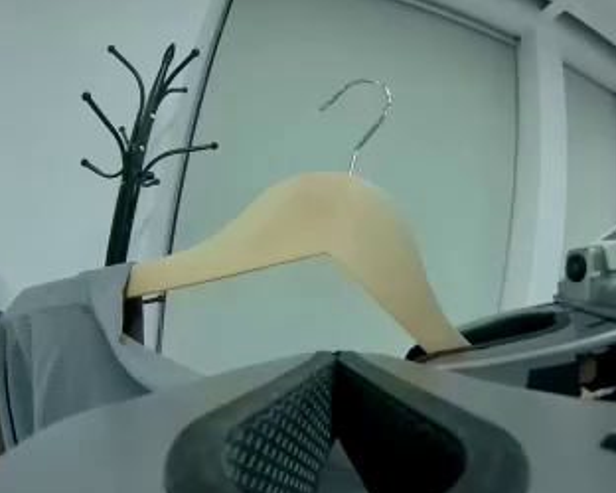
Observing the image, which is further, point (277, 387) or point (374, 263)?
point (374, 263)

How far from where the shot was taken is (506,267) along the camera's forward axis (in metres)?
1.333

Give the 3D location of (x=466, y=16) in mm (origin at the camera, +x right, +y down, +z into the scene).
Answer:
(855, -1250, 1209)

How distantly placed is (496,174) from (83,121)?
1.861 meters

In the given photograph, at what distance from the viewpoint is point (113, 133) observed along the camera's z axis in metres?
0.638

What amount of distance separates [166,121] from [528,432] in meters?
1.198

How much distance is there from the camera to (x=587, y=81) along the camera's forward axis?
132.5cm

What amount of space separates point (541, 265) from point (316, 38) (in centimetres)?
151.8

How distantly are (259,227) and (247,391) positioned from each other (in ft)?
0.333

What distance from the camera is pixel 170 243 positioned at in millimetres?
1181

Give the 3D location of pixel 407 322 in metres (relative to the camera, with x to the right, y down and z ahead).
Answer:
(0.050, 0.040, 0.146)

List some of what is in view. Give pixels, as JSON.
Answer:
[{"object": "grey garment", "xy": [56, 355]}]

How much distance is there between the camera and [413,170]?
1252mm

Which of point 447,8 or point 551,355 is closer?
point 551,355

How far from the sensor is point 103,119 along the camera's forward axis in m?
0.597

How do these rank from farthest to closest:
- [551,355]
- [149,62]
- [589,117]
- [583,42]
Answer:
[589,117] > [583,42] > [149,62] > [551,355]

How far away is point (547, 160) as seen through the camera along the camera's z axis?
1.161m

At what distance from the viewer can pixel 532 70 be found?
117.6 cm
